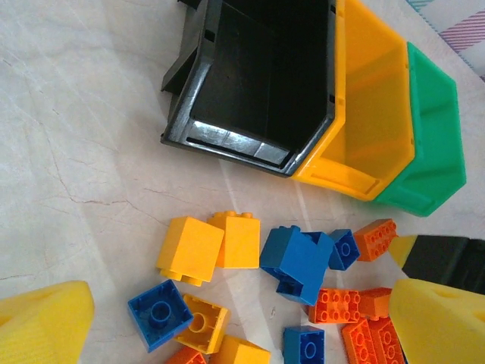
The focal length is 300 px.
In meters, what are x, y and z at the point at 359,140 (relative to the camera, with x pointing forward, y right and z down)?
(0.349, 0.144, -0.051)

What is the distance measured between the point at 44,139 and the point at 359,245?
31.9cm

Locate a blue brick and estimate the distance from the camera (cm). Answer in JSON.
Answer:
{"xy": [159, 312], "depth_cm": 19.8}

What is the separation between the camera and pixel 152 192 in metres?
0.227

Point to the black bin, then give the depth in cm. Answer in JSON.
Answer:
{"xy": [258, 83], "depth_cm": 30.2}

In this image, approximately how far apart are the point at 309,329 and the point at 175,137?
20.4 centimetres

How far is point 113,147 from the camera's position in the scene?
216mm

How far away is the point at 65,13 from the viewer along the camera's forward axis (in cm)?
21.2

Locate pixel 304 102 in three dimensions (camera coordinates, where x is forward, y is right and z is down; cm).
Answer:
(26.0, 5.9, -7.0)

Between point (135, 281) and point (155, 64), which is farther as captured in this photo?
point (155, 64)

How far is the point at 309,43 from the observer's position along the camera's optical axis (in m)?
0.271

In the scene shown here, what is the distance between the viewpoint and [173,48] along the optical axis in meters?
0.257

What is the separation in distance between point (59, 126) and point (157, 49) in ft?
0.339

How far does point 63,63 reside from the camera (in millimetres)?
206

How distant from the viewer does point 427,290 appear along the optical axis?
0.078 metres

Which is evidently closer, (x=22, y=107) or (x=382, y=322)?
(x=22, y=107)

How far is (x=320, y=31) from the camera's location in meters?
0.261

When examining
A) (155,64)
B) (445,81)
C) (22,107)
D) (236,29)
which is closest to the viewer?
(22,107)

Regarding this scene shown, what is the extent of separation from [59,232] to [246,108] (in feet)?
0.620
